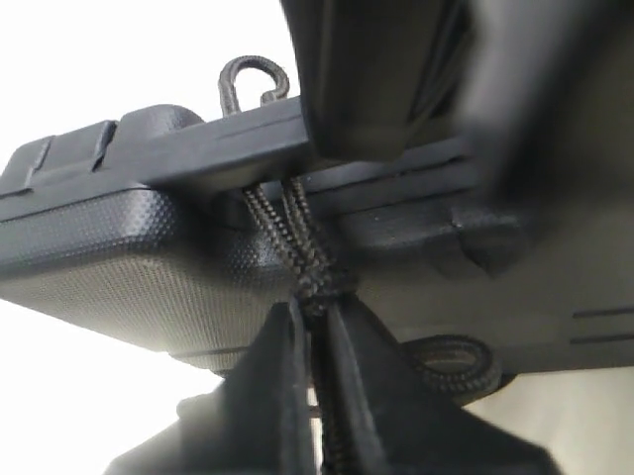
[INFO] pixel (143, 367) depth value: 36.4 cm
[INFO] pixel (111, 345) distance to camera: 38.8 cm
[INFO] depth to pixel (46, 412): 37.4 cm
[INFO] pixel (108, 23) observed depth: 40.1 cm
